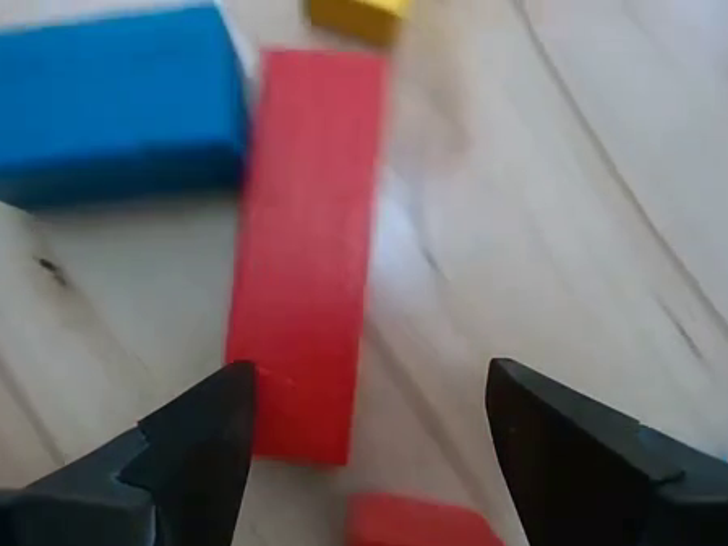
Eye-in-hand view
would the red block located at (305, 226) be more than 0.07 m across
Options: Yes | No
No
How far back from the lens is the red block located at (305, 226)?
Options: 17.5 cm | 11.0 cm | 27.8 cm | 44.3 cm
11.0 cm
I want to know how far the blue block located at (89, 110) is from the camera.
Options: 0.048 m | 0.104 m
0.104 m
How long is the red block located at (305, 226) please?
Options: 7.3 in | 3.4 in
3.4 in
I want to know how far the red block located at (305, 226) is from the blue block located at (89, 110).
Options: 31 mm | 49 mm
49 mm
